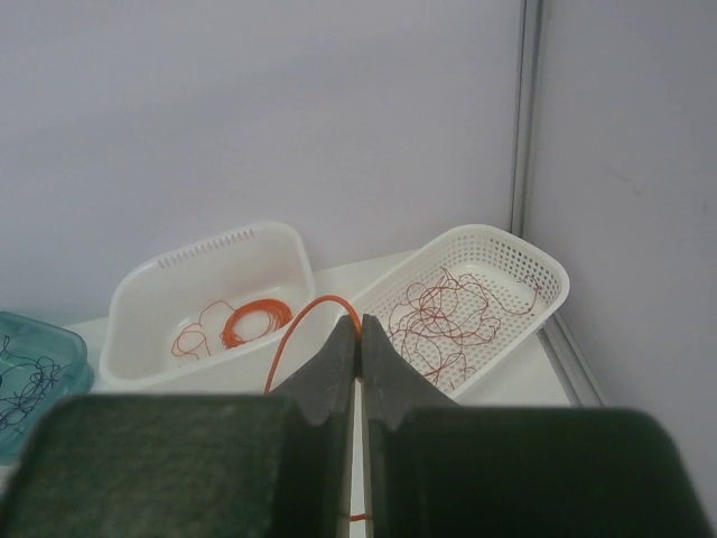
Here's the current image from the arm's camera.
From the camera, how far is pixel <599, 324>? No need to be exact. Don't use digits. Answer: Twenty-five inches
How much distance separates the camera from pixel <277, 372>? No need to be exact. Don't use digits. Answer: Twenty-eight inches
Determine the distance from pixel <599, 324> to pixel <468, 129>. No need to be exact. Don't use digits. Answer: Fifteen inches
